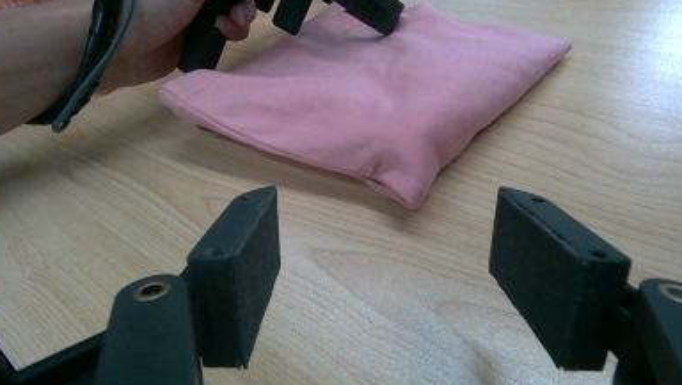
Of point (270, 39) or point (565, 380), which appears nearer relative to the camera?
point (565, 380)

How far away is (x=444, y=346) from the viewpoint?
127mm

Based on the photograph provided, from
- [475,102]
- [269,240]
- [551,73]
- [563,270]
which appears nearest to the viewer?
[563,270]

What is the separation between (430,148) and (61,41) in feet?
0.673

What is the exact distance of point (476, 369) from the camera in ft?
0.396

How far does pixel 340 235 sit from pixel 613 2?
0.864ft

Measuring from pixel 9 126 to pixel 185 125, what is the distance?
0.091m

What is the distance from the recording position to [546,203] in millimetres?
87

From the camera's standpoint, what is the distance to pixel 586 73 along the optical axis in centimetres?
21.4

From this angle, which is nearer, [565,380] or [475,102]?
[565,380]

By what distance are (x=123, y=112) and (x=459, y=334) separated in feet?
0.894

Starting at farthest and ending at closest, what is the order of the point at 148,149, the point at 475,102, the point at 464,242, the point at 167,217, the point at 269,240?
the point at 148,149, the point at 167,217, the point at 475,102, the point at 464,242, the point at 269,240

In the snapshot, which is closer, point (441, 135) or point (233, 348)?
point (233, 348)

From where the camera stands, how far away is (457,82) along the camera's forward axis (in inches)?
7.04

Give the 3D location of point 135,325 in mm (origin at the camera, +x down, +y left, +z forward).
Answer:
(20, 31, 59)

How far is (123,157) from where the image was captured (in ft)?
0.796

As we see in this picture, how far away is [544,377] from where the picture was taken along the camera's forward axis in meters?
0.116

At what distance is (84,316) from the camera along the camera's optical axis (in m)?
0.164

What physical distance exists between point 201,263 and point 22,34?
8.50 inches

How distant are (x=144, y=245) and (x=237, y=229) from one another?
0.130 metres

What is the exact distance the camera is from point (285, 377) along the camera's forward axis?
0.131 metres

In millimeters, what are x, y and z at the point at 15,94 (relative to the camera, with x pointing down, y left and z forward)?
(-52, 174, 210)

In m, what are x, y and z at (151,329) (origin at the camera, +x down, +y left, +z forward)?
(0.020, 0.028, 0.058)
